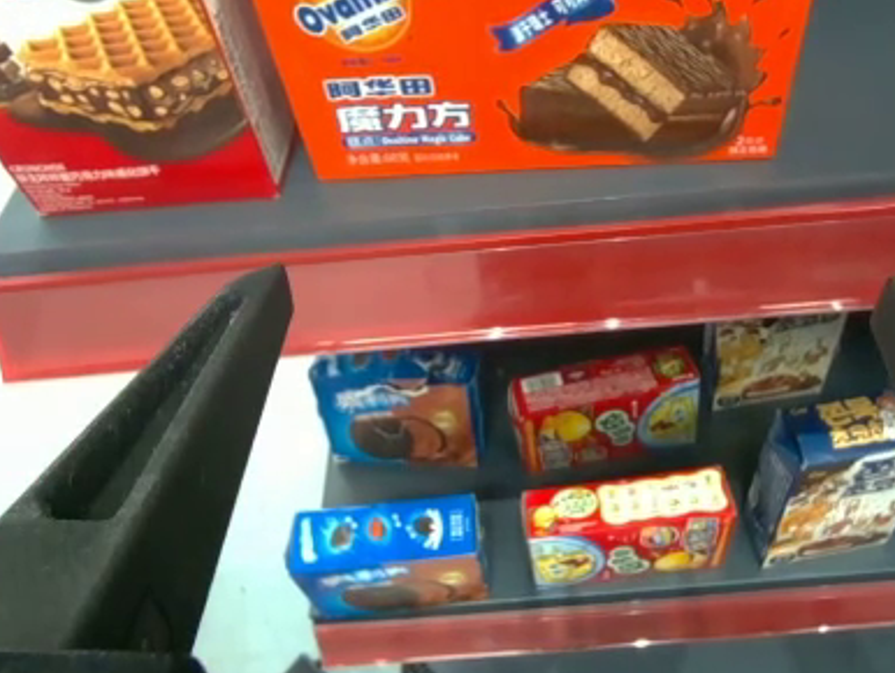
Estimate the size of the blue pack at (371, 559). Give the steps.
Physical span ≈ 12.2 cm
Edge pixels: (289, 568), (480, 548)
Apparent span = √((480 - 289)² + (568 - 548)²) = 192 px
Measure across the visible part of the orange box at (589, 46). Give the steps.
Physical span ≈ 15.4 cm
Edge pixels: (272, 46), (798, 46)
Apparent span = 798 - 272 = 526 px
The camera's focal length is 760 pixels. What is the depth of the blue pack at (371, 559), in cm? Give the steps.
Depth = focal length × physical span / apparent span = 760 × 12.2 / 192 = 48.3 cm
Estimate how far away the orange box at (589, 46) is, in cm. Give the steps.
Depth = focal length × physical span / apparent span = 760 × 15.4 / 526 = 22.3 cm
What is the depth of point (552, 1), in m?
0.210
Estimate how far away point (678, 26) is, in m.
0.213
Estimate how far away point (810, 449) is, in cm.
43.5
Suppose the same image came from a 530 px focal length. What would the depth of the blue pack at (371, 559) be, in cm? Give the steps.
Depth = focal length × physical span / apparent span = 530 × 12.2 / 192 = 33.7 cm
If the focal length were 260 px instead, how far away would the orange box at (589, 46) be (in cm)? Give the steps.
Depth = focal length × physical span / apparent span = 260 × 15.4 / 526 = 7.6 cm
